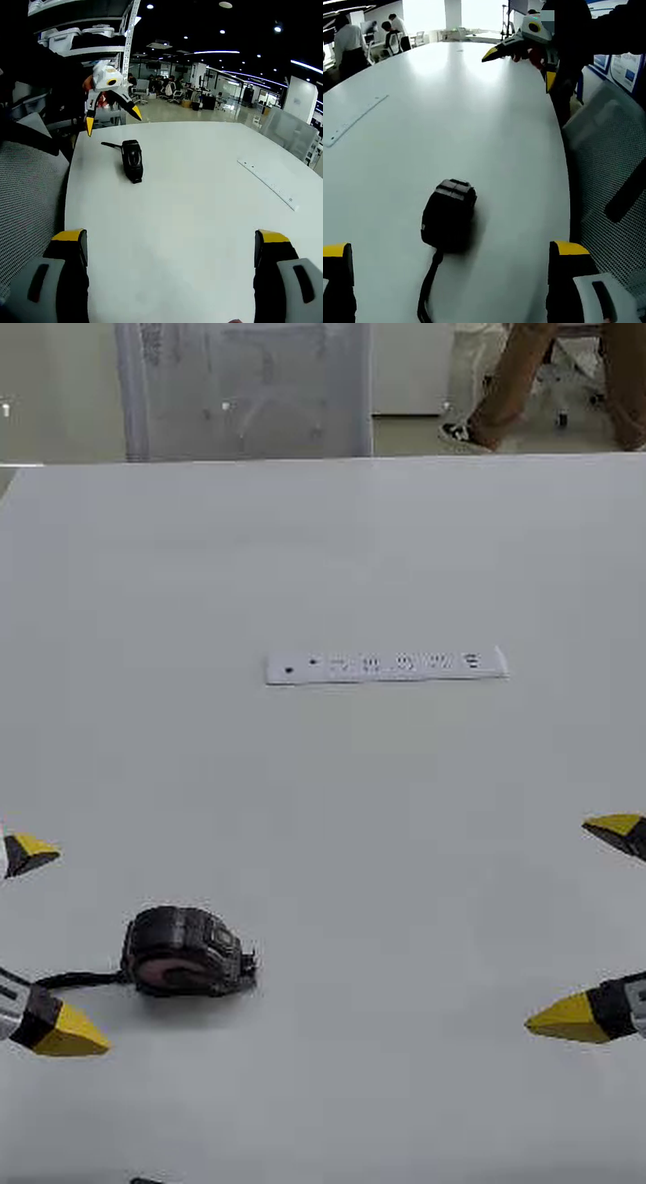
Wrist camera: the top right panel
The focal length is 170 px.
**Tell me if the tape measure at column 449, row 214 is farther away than the point at column 375, row 137.
1. Yes 2. No**
2.

**Let me know the depth of the strap at column 428, row 293.
1. 0.156 m 2. 0.287 m 3. 0.085 m**
1.

**please estimate depth for the point at column 404, row 57
1. 0.504 m 2. 0.987 m**
2.

**What's the distance between the point at column 431, row 258 and the tape measure at column 449, row 214?
1. 0.336 m 2. 0.094 m 3. 0.177 m**
2.

**Check the photo: how much farther is the point at column 525, row 142 than the point at column 365, row 279?
1. 0.228 m 2. 0.332 m 3. 0.156 m 4. 0.107 m**
1.

**What's the distance to the point at column 532, row 39 from the camera position?
1. 0.459 m 2. 0.289 m 3. 0.182 m 4. 0.115 m**
2.

